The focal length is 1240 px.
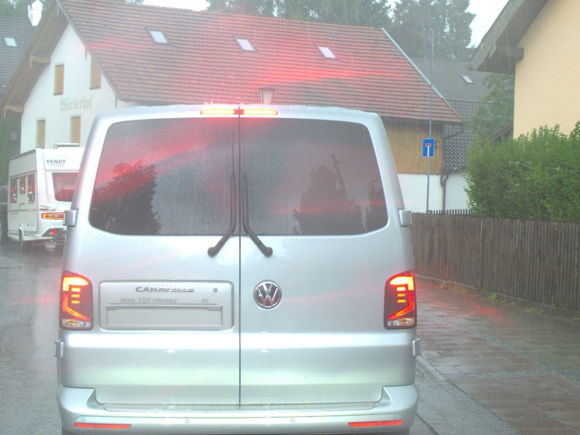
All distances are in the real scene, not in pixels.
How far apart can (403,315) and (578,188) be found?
9126 millimetres

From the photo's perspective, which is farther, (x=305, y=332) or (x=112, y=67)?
(x=112, y=67)

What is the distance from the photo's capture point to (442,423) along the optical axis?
585cm

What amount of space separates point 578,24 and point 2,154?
44.5 m

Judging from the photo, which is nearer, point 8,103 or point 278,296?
point 278,296

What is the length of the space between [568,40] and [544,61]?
2.45 ft

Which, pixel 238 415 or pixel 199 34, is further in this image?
pixel 199 34

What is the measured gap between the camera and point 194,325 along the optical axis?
595cm

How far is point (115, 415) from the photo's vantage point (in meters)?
5.83

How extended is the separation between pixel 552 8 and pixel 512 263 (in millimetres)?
7320

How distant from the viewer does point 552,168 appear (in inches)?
597

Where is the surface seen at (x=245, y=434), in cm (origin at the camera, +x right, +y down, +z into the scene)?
(-21, 101, 585)

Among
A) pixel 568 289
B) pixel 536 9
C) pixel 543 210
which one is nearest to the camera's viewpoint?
pixel 568 289

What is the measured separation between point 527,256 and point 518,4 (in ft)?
24.3

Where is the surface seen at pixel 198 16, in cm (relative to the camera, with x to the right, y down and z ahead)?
(-388, -845, 5255)

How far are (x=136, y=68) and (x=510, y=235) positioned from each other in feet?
106

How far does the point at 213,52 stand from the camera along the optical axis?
50330mm

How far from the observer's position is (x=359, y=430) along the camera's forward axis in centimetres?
589

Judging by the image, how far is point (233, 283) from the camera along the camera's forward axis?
235 inches

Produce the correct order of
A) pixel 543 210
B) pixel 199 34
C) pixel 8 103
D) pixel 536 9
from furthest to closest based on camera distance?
pixel 8 103 > pixel 199 34 > pixel 536 9 > pixel 543 210

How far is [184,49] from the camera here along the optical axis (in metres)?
49.7

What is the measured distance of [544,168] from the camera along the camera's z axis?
51.0 feet

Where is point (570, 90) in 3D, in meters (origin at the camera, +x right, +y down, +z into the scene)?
(4.90, -2.21, 21.82)
